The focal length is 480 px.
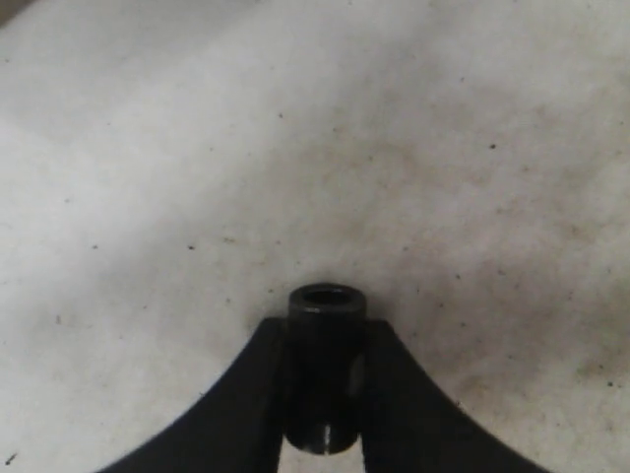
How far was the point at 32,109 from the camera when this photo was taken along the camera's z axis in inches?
4.19

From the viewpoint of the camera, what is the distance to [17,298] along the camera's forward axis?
0.375 ft

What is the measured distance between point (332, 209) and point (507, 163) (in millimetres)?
41

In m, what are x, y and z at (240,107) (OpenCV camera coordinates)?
(-0.017, -0.024, 0.107)

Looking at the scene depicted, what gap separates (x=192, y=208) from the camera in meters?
0.111

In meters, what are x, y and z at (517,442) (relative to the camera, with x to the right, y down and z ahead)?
(0.051, 0.058, 0.125)

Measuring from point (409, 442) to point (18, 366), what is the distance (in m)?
0.098

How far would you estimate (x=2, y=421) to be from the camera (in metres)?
0.120

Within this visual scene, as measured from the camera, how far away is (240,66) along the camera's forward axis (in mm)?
106

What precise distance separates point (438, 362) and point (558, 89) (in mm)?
69

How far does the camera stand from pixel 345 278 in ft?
0.379

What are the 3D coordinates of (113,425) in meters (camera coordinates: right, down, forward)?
(-0.050, 0.052, 0.121)

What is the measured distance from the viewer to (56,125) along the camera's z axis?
10.7 cm

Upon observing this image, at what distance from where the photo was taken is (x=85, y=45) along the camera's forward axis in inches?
4.11

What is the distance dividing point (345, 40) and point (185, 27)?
3.4 cm

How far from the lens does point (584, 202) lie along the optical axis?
113mm

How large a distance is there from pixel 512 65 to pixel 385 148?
32mm

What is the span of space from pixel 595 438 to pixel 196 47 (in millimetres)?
136
